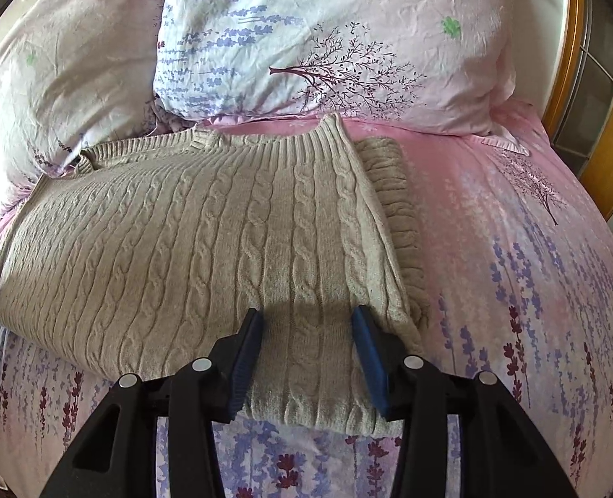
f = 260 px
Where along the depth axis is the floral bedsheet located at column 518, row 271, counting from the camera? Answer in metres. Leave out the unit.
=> 0.139
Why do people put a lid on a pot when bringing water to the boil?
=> A lid traps heat, so the water boils sooner and uses less energy.
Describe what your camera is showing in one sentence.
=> A beige cable-knit garment lies folded on a bed with patterned pink, white and purple bedding and pillows, with your black gripper fingers reaching in from the bottom.
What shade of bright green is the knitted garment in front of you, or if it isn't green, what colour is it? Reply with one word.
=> Beige
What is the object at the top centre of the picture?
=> It is a pillow in a printed pillowcase.
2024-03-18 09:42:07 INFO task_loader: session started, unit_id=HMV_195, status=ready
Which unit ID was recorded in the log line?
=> The recorded unit ID is HMV_195.
